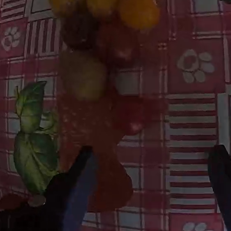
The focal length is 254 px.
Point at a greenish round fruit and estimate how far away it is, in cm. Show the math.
Pixel: (83, 74)
Edge pixels: (83, 50), (83, 100)
Apparent span = 100 - 50 = 50 px
Physical span ≈ 2.5 cm
Depth = focal length × physical span / apparent span = 254 × 2.5 / 50 = 12.7 cm
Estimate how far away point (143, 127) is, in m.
0.121
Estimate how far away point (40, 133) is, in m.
0.144
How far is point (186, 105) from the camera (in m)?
0.128
